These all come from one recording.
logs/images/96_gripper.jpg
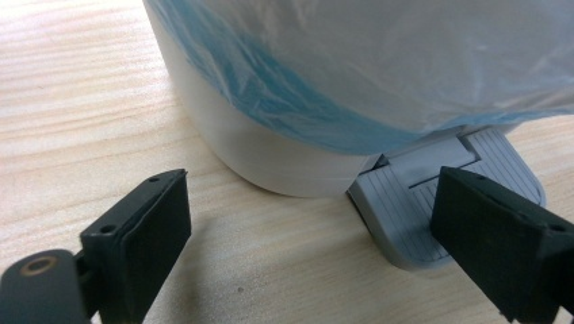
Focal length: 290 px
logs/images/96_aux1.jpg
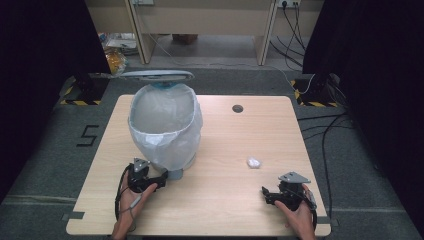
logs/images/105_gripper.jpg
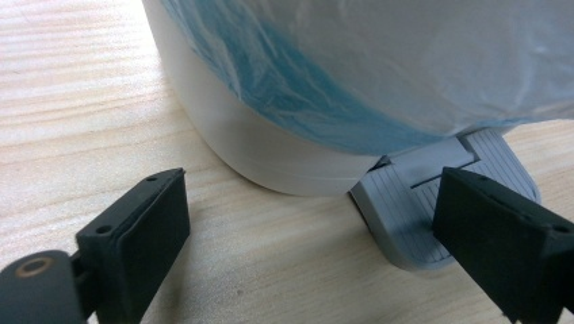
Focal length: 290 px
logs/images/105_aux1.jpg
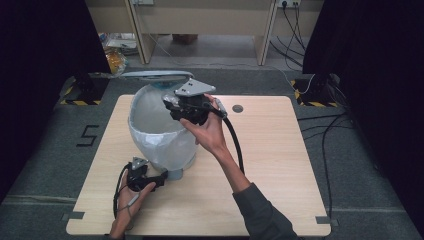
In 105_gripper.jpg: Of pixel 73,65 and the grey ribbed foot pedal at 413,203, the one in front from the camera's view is the grey ribbed foot pedal at 413,203.
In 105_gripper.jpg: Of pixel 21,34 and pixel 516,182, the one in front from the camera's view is pixel 516,182.
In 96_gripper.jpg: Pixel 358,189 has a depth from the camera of 0.097 m.
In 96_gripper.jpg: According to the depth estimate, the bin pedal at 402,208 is 0.093 m from the camera.
